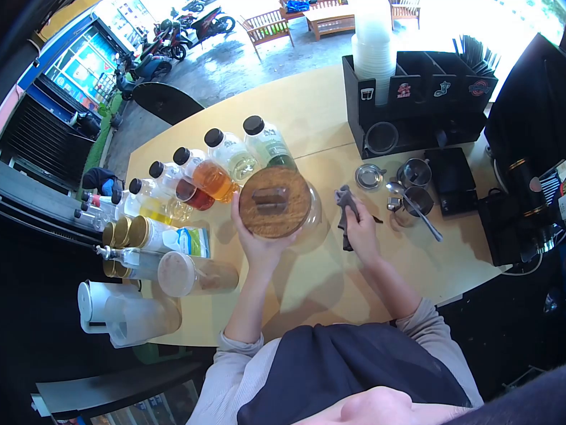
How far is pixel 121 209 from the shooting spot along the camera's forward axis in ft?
1.835

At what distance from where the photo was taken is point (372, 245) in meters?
0.418

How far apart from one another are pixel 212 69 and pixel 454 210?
4.246m

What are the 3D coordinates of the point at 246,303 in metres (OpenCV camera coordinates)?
(-0.071, 0.170, 0.384)

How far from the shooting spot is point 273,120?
0.685 meters

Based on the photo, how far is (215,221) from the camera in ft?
2.095

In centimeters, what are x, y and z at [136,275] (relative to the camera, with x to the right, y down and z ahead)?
(-43.8, 18.1, 53.0)

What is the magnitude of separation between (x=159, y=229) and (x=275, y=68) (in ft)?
9.891

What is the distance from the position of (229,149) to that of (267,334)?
483mm

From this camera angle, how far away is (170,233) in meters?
0.561

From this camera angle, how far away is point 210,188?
587mm

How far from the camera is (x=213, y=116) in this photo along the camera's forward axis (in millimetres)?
766

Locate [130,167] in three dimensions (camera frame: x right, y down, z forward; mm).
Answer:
(-739, -219, 866)

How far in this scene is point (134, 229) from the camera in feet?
1.642

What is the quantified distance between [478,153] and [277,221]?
0.642m

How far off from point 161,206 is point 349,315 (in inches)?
25.67

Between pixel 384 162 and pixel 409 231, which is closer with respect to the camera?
pixel 409 231

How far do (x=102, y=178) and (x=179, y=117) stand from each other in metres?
1.910

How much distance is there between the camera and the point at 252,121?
40.3cm

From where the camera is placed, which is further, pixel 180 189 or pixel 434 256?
pixel 180 189
